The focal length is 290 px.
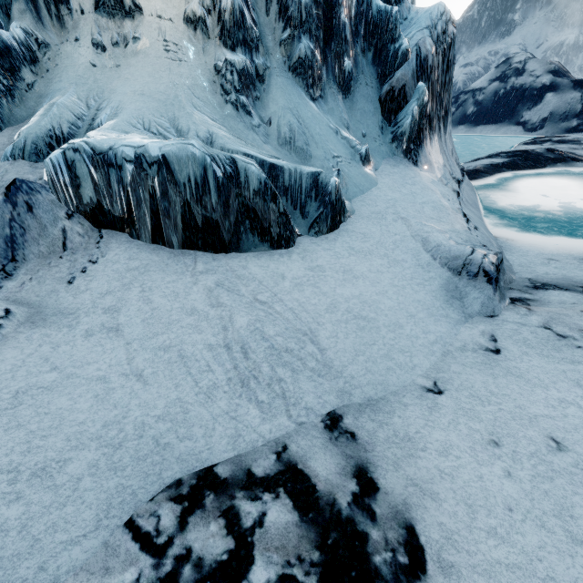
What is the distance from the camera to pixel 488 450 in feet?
9.52

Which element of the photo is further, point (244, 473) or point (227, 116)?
point (227, 116)

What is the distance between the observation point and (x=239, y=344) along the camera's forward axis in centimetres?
352

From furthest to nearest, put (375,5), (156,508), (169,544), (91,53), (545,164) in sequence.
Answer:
1. (545,164)
2. (375,5)
3. (91,53)
4. (156,508)
5. (169,544)

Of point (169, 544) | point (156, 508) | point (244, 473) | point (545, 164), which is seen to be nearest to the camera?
point (169, 544)

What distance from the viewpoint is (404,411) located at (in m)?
3.25

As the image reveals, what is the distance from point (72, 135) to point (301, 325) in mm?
4912

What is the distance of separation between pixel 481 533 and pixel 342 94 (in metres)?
9.46

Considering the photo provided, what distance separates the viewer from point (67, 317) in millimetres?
3385

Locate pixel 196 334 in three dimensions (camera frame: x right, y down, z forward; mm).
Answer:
(-1146, 521, 3508)

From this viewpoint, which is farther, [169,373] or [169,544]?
[169,373]

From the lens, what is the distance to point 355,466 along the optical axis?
2707mm

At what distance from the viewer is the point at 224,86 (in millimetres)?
5996

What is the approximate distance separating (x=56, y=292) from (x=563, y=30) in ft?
279

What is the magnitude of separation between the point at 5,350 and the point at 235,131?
509 cm

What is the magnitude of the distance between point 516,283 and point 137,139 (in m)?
6.94

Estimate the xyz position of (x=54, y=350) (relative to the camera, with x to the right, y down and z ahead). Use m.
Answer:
(-2.50, 0.62, 3.07)

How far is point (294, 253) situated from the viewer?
4.88 meters

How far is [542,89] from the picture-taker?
1054 inches

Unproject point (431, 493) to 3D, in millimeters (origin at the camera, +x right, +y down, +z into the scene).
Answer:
(1227, 1771, 2559)

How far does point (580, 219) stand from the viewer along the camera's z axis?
966 centimetres

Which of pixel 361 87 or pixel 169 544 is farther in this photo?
pixel 361 87

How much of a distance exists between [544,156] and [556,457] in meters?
19.2
